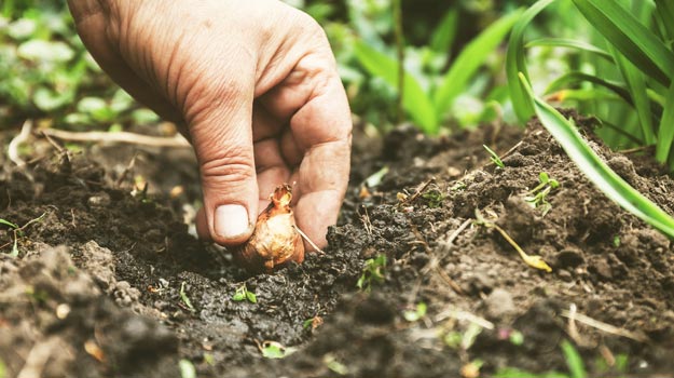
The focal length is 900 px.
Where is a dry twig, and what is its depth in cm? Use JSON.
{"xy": [120, 138], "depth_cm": 50.7}
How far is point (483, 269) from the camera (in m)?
0.332
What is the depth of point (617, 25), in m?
0.376
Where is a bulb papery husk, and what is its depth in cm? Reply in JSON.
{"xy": [273, 237], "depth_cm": 37.9}
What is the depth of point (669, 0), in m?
0.382
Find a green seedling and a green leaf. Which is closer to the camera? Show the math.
Green seedling: pixel (541, 192), depth ≈ 35.0 cm
Green leaf: pixel (470, 63), depth ≈ 55.9 cm
Depths: 35.0 < 55.9
Closer to the camera: green seedling
